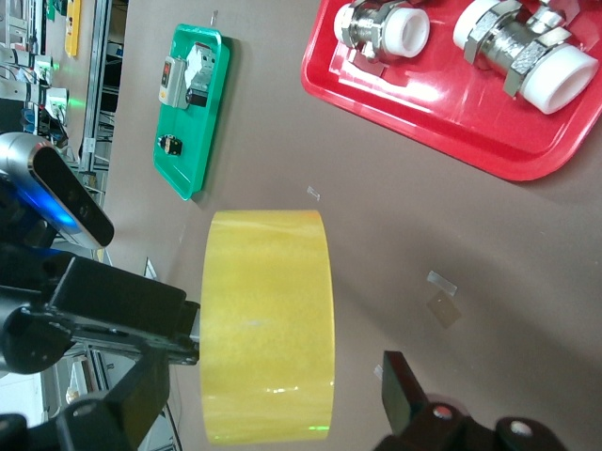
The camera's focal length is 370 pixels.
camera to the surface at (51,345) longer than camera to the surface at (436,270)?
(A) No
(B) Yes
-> A
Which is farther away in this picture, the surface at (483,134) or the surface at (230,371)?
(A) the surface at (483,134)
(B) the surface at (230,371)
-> A
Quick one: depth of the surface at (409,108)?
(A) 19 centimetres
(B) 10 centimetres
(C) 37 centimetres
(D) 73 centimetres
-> C
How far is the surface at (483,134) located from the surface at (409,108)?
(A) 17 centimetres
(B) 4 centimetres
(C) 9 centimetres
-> C
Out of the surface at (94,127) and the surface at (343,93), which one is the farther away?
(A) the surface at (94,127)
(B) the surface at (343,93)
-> A
